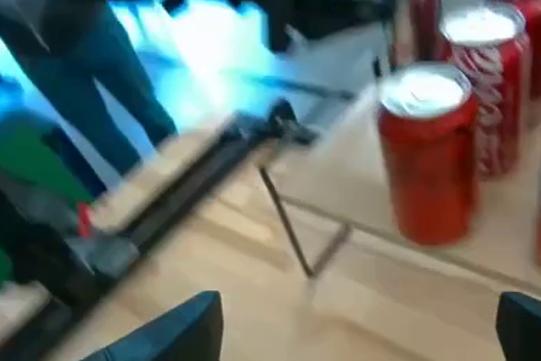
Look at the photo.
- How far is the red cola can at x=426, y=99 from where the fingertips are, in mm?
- ~205 millimeters
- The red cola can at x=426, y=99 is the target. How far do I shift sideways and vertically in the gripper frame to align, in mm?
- 47 millimeters right, then 37 millimeters up
